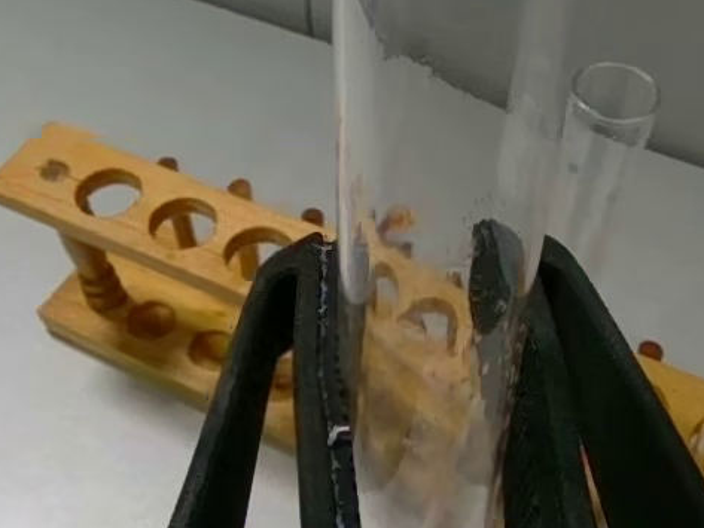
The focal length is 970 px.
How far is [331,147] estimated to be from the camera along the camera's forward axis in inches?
18.38

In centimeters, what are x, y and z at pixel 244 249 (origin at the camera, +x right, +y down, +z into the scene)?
(-3.5, -0.5, 31.2)

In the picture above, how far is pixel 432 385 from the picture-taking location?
11.6 centimetres

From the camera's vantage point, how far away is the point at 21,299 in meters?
0.405

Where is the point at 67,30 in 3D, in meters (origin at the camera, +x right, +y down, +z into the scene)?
(-0.156, -0.128, 0.534)

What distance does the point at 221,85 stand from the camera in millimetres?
499

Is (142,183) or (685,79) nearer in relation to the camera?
(142,183)

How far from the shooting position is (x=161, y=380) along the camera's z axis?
0.365 metres

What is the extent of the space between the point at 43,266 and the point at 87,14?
18.9 centimetres

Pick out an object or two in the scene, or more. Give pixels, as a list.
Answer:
- clear test tube (462, 55)

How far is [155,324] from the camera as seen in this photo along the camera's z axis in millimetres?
380

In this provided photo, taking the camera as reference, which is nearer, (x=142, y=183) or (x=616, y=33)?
(x=142, y=183)

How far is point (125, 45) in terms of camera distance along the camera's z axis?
52.4cm

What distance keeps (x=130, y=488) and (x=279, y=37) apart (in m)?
0.273

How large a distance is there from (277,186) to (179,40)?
0.418 ft

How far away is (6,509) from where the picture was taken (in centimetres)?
34.0

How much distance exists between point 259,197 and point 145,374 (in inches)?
4.45
